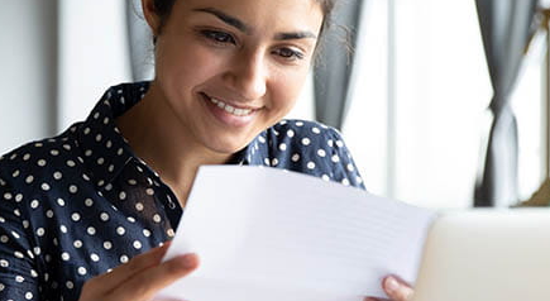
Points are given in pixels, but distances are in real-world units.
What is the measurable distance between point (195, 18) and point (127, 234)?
0.27m

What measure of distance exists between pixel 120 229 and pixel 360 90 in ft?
9.00

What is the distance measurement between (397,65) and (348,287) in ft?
9.41

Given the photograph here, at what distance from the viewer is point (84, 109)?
5946 mm

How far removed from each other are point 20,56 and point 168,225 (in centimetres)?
476

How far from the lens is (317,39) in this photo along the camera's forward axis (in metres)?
1.41

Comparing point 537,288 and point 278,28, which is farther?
point 278,28

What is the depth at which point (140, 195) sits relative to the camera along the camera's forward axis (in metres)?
1.43

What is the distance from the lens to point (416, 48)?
3.84 meters

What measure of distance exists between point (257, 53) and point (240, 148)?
155 mm

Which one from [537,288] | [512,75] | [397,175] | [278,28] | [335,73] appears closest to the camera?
[537,288]

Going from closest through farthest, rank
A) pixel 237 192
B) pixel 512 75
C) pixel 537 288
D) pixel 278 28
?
1. pixel 537 288
2. pixel 237 192
3. pixel 278 28
4. pixel 512 75

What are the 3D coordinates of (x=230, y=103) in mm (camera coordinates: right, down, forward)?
(-48, -52, 1317)

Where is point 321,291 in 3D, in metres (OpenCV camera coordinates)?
(0.04, 0.12, 1.05)

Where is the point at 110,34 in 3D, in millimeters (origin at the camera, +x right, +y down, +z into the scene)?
(-803, -565, 5907)

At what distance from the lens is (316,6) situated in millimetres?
1350

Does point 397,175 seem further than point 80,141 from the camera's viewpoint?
Yes

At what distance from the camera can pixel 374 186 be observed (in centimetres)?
407

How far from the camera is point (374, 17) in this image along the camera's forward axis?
12.9 ft

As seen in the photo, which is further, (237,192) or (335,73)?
(335,73)

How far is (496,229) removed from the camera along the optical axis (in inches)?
27.7

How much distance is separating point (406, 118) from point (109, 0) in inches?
95.3

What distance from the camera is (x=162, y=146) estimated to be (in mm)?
1474
